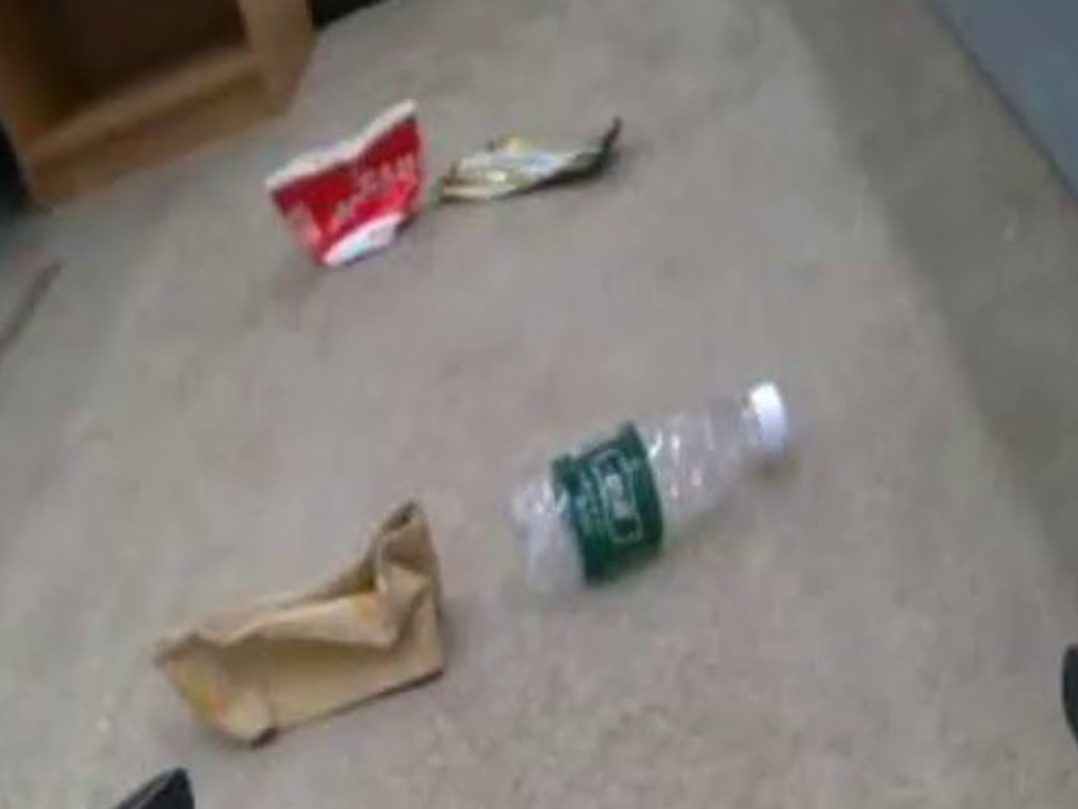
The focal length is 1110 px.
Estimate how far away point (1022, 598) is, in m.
0.560
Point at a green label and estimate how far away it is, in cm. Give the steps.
Pixel: (609, 491)
Endpoints: (568, 518), (656, 490)
Size in pixels = √((656 - 568)² + (518 - 490)²) = 92 px
True size ≈ 5.3 cm
Distance from the camera = focal length · true size / size in pixels = 1110 · 5.3 / 92 = 63.9 cm
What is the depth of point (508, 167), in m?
1.109
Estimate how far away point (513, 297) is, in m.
0.950
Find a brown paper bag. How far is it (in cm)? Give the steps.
Pixel: (259, 670)
Endpoints: (201, 715), (439, 580)
Size in pixels = √((439 - 201)² + (715 - 580)²) = 274 px
True size ≈ 16.1 cm
Distance from the camera = focal length · true size / size in pixels = 1110 · 16.1 / 274 = 65.2 cm
